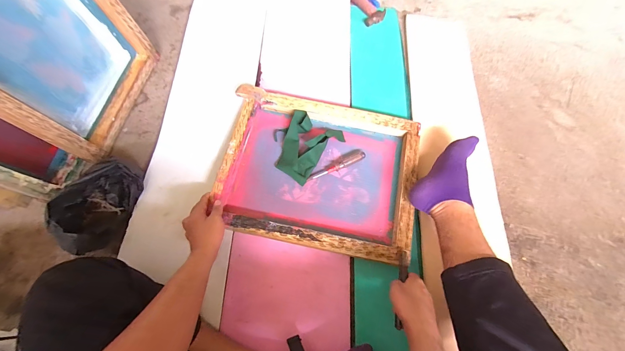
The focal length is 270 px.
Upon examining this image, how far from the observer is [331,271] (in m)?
0.589

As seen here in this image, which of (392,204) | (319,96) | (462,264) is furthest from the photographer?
(319,96)

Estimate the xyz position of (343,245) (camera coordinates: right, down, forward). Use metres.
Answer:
(0.069, 0.154, 0.589)

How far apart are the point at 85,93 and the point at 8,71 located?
5.64 inches

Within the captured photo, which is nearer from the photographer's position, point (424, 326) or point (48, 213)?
point (424, 326)

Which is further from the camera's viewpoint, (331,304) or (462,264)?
(331,304)

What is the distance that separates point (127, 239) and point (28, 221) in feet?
0.778

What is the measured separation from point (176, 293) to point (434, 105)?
764 millimetres

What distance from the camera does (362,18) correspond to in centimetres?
84.1

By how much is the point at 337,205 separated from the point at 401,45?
543 mm

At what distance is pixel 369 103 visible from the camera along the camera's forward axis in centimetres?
76.3

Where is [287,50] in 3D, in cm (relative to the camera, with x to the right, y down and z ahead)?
(-7.7, -37.6, 80.4)

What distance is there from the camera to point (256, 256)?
604 mm

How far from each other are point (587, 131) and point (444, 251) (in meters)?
0.619

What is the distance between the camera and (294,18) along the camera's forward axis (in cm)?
83.5

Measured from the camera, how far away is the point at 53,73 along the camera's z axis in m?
0.544

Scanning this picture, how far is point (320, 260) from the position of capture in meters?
0.595

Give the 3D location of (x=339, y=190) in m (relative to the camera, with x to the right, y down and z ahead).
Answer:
(0.066, 0.037, 0.661)

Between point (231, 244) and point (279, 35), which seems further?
point (279, 35)

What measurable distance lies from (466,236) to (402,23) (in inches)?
27.38

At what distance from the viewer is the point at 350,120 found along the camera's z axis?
70.7 cm

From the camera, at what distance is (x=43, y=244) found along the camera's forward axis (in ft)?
1.926

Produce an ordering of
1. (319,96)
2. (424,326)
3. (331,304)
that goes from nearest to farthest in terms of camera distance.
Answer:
(424,326), (331,304), (319,96)
